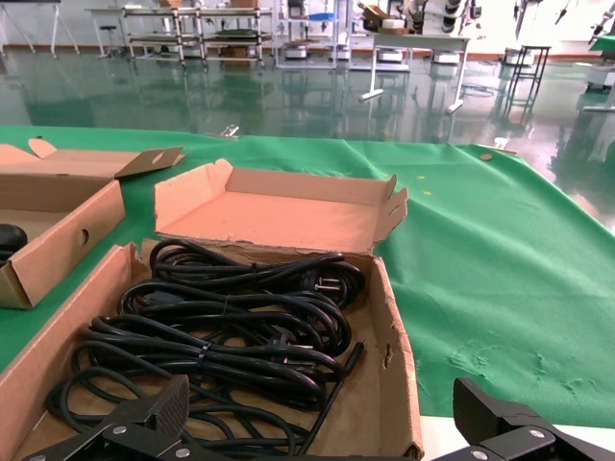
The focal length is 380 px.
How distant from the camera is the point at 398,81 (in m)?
3.821

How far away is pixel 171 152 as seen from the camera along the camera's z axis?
57.7cm

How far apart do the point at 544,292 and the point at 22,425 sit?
44.0cm

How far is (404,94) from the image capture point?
3479 mm

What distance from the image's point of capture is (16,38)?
473.3cm

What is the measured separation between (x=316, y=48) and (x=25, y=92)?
3167 mm

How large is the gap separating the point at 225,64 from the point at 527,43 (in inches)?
126.72

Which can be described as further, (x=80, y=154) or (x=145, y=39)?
(x=145, y=39)

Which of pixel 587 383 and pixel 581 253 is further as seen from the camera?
pixel 581 253

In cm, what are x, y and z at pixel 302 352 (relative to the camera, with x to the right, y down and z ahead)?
(-0.5, 8.1, 25.3)

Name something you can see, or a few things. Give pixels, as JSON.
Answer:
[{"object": "cords", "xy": [220, 336]}]

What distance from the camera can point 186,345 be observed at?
0.900 ft

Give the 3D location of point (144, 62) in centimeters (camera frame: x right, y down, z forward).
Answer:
(-205.7, -211.6, 466.2)

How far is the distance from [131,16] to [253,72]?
1.648 m

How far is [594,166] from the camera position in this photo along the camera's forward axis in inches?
88.08

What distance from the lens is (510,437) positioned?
95mm

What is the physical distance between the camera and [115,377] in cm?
25.6

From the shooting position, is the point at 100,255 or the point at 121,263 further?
the point at 100,255
